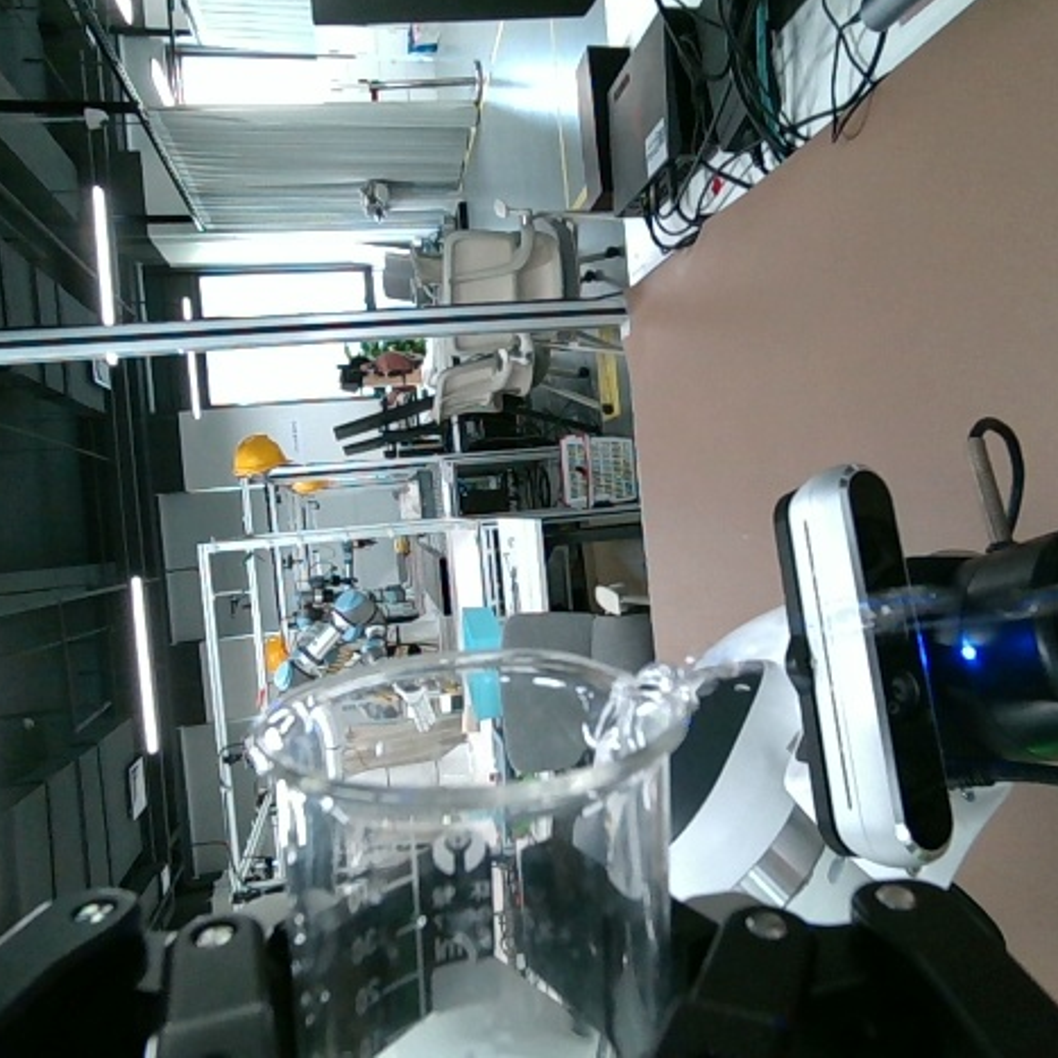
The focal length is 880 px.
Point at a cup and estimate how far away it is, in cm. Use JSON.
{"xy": [474, 798], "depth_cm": 9.7}
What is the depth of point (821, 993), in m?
0.097
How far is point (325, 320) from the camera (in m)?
1.301
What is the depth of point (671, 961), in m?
0.112
